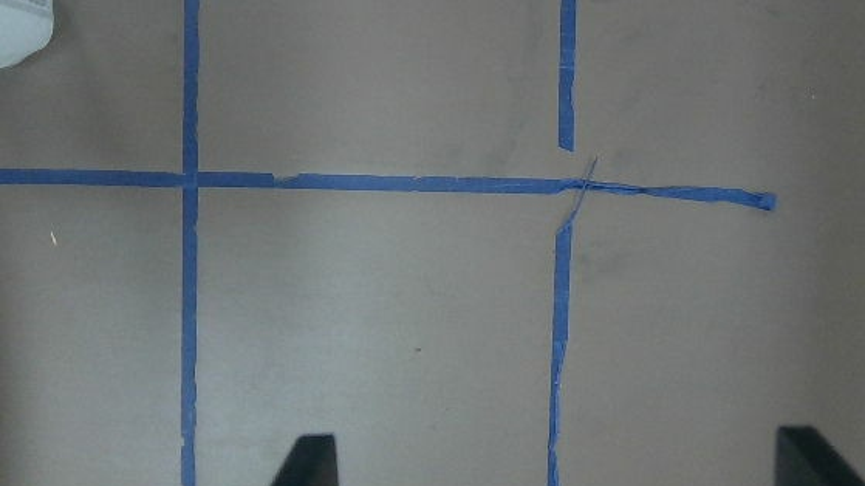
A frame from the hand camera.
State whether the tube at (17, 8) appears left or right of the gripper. Left, judging by the image.
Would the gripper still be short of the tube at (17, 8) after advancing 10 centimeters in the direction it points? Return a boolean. True
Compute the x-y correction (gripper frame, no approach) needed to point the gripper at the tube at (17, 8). You'd move 29.2 centimeters left and 13.5 centimeters up.
